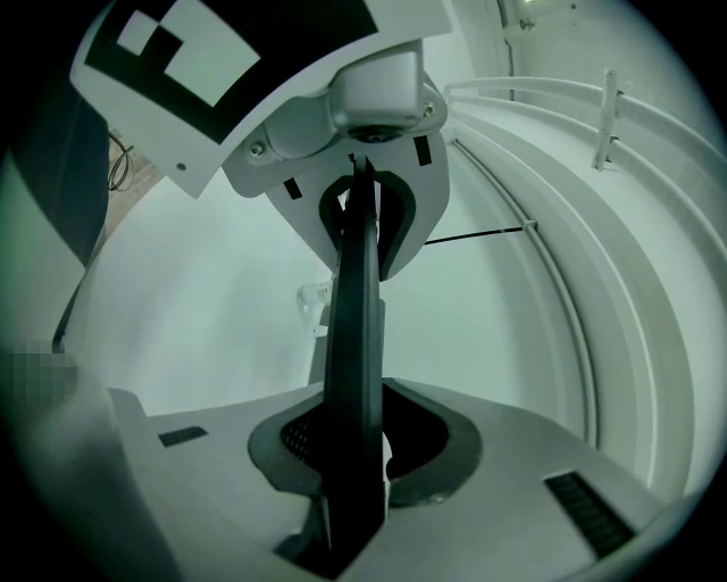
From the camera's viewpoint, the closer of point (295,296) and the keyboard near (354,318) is the keyboard near (354,318).
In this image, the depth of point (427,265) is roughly 84.5 centimeters.
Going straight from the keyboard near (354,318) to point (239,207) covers 46.1 centimeters.
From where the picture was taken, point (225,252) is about 31.6 centimeters away.
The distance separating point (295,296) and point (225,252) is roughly 23.6 centimeters.
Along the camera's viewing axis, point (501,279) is 67.1 centimeters out.
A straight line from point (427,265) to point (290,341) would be 71.4 centimeters long.
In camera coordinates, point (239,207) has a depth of 34.8 centimeters.
